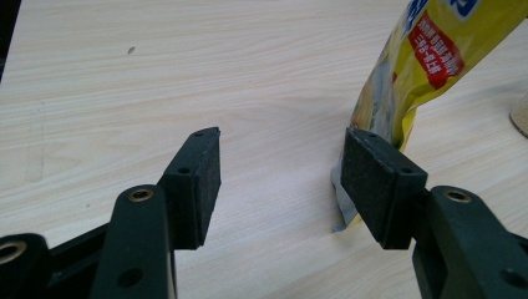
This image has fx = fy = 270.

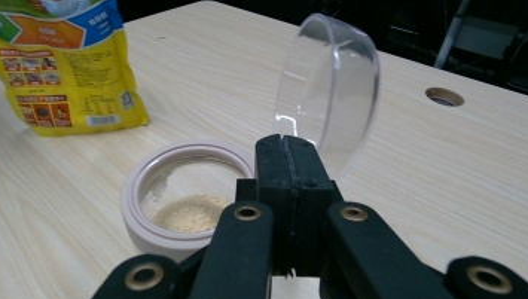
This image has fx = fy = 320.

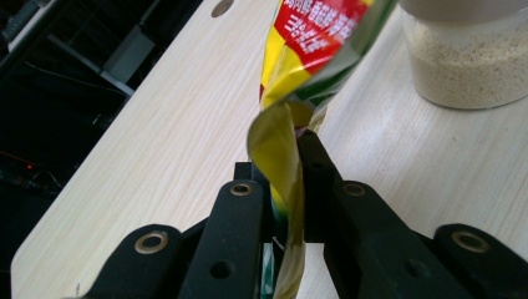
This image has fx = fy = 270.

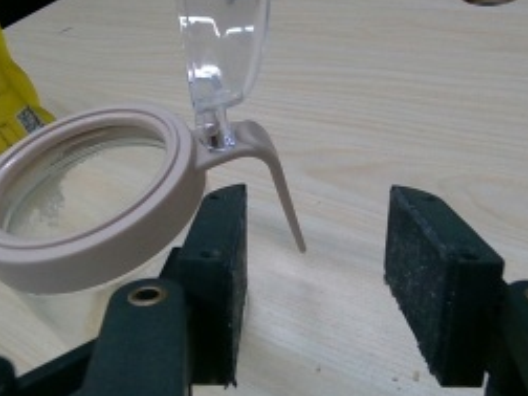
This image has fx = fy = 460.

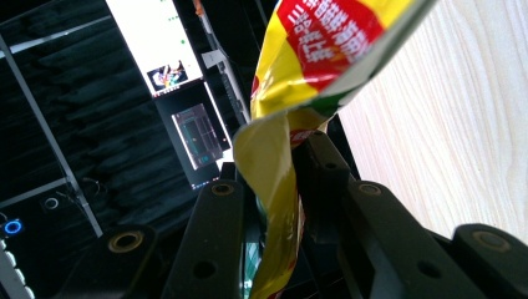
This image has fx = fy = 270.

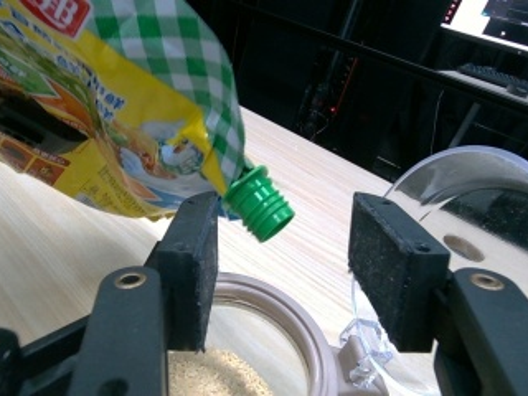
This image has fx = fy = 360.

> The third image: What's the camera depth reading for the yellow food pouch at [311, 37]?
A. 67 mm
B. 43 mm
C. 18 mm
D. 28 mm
A.
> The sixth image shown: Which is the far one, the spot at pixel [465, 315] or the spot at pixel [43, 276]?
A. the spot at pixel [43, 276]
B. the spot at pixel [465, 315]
A.
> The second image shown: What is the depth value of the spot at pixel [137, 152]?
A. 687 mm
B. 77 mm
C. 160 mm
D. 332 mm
D.
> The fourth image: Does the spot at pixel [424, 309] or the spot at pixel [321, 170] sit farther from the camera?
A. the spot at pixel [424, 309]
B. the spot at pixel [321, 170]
B.
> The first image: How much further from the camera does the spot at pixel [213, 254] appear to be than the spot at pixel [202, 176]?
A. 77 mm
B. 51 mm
A.
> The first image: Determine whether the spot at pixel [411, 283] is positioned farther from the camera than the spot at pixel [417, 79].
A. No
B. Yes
B.
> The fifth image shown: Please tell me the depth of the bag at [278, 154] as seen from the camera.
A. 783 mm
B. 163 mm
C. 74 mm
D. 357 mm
C.
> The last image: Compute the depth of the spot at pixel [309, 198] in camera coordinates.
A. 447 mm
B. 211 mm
A.
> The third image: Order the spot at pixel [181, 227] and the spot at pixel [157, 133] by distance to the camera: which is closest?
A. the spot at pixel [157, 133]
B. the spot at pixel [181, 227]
B.
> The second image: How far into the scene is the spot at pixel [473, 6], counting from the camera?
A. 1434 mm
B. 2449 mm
A.
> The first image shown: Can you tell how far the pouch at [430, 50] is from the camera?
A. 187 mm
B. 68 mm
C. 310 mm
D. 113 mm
D.
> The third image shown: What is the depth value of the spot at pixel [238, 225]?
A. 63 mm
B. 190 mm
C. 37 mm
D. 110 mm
A.
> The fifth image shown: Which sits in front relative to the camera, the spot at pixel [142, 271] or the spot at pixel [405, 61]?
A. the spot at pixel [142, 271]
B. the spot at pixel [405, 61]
A.
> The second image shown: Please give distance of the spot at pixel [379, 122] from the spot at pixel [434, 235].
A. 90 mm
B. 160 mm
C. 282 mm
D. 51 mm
B.
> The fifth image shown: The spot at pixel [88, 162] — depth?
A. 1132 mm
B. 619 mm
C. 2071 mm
C.
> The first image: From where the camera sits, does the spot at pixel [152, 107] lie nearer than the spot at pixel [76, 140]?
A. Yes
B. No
B.
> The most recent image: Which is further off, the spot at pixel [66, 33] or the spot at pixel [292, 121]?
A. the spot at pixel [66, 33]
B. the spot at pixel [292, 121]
B.
